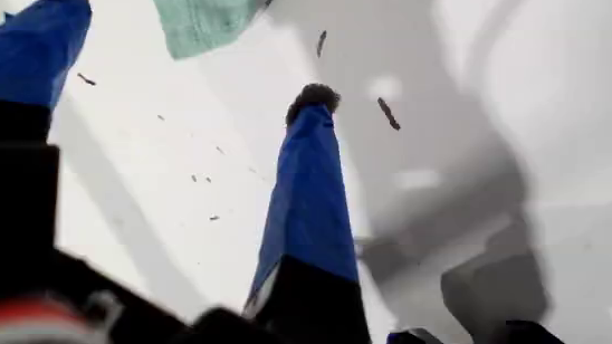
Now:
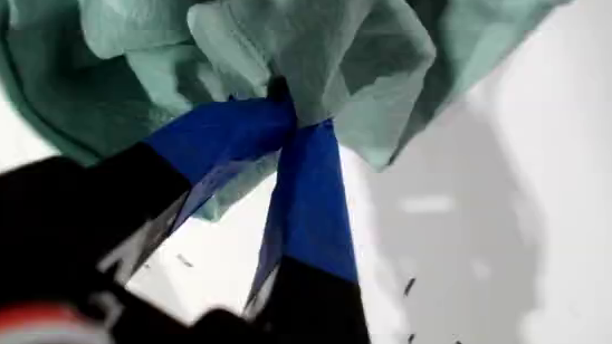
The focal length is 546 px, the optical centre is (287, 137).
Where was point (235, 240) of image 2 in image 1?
[137, 16]
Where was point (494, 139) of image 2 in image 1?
out of view
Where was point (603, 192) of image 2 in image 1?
out of view
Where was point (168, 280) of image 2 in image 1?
[79, 96]
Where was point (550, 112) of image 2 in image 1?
out of view
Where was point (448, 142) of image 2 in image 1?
out of view
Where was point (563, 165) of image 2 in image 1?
out of view
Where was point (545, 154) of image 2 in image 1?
out of view
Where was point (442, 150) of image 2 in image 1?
out of view
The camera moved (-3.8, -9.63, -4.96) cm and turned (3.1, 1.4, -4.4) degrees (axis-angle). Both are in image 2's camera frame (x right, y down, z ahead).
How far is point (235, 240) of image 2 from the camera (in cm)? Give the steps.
In image 1: (137, 16)
Lens distortion: small
With the camera's turn undone = (137, 16) rotated by (-3.1, -1.4, 4.4) degrees = (133, 34)
Disparity in y = 34 - 240 = -206 px
Pixels from centre = 34 - 137 = -103 px
Depth = (focal length * move down - pixels from centre * move ahead) / disparity = (546 * (-9.63) - (-103) * (-4.96)) / (-206) = (-5257.98 - 510.88) / (-206) = -5768.86 / (-206) = 28.0 cm
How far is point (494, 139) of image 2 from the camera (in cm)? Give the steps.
In image 1: out of view, so can't triangulate
Depth ~ 20.5 cm
